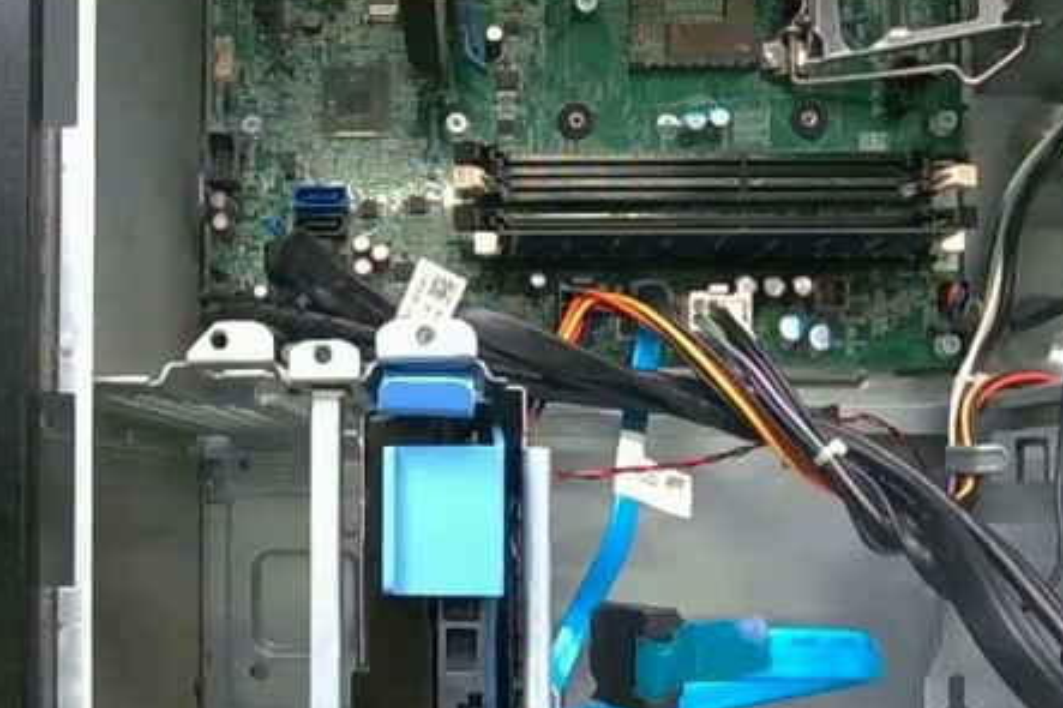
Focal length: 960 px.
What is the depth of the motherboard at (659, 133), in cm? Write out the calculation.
True size ≈ 24.4 cm
Edge pixels: (209, 133), (963, 133)
Size in pixels = 963 − 209 = 754 px
Depth = focal length × true size / size in pixels = 960 × 24.4 / 754 = 31.1 cm
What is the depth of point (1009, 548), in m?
0.232
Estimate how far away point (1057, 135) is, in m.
0.296
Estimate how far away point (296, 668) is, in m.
0.322
